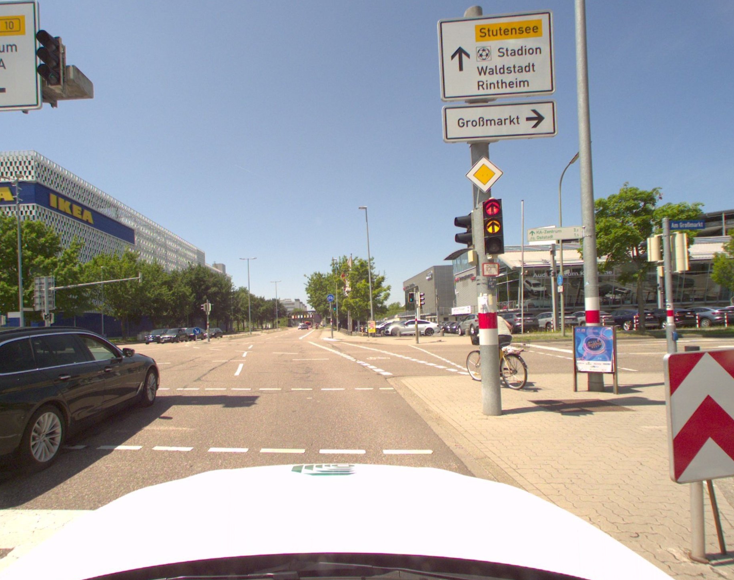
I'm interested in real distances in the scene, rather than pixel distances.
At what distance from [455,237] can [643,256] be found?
5619mm

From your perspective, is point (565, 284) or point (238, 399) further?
point (565, 284)

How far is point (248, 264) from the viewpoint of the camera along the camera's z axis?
165 feet

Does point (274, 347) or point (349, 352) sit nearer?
point (349, 352)

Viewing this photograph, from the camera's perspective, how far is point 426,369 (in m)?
11.3

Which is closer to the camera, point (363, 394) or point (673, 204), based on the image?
point (363, 394)

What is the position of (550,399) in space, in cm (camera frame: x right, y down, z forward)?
(321, 194, 726)

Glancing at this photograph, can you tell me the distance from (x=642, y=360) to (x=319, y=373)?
9716 mm

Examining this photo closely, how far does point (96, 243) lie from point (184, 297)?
23.8 metres

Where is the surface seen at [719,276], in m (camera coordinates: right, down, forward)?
(22.71, -0.70, 28.67)

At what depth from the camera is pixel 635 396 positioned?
24.6 feet

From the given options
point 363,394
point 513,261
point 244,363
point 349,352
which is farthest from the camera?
point 513,261

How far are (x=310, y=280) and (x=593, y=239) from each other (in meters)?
50.0

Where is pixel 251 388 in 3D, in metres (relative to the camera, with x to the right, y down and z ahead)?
(-2.59, 2.17, 8.23)

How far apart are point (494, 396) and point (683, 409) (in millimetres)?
2639

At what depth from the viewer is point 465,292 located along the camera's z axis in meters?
61.2

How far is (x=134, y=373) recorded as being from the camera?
5.76 meters

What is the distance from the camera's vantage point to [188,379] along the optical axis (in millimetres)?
9532

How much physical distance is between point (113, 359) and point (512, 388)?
24.0ft

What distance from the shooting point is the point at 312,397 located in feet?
24.7

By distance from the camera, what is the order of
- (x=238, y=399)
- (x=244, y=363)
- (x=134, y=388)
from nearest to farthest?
(x=134, y=388), (x=238, y=399), (x=244, y=363)

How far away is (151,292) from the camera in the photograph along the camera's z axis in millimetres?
50875

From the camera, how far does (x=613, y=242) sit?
2123cm
